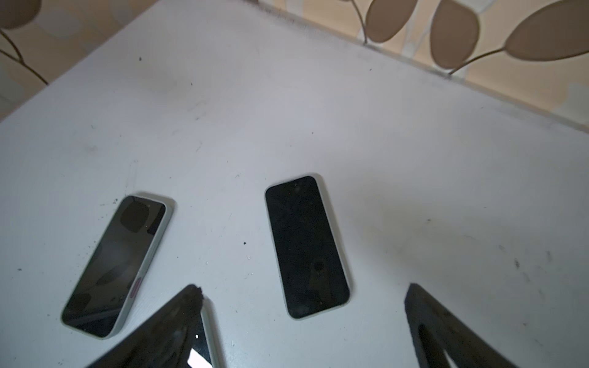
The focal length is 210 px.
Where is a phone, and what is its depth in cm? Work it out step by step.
Position in the image: (316, 288)
Edge pixels: (276, 253), (334, 239)
Apparent size = sqrt((334 - 276)^2 + (253 - 239)^2) = 60 px
Real size ≈ 7.3 cm
Distance from the camera = focal length * real size / apparent size = 210 * 7.3 / 60 = 25.6 cm
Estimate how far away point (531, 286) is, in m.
0.22
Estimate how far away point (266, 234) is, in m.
0.27
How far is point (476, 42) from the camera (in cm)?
31.1
